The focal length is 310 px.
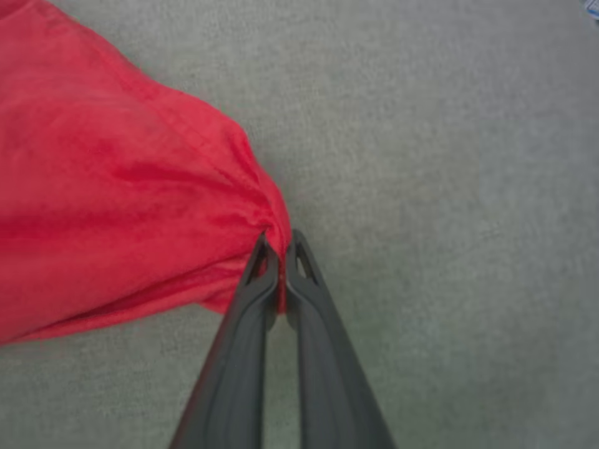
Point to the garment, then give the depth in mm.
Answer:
[67, 199], 138 mm

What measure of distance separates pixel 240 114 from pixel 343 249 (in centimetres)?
9.1

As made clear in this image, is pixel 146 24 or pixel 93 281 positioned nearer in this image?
pixel 93 281

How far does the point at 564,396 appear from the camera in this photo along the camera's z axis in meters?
0.134

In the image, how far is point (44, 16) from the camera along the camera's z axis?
160 mm

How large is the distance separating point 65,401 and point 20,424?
0.027m

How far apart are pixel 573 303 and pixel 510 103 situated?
104 millimetres

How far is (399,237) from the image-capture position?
5.78 inches

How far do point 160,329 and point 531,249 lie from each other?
178mm

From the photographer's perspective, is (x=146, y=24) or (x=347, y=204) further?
(x=146, y=24)

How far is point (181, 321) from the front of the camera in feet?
0.460

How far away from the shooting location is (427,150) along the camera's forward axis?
158 mm

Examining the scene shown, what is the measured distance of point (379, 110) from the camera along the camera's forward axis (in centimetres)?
16.4

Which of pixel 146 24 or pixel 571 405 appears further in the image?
pixel 146 24

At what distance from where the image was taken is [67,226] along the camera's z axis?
14.0 centimetres

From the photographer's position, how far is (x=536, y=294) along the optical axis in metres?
0.143

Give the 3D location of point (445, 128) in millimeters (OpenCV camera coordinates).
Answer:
(75, -50, 161)

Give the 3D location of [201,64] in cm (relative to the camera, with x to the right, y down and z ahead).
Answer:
(-5.7, -9.3, 17.1)
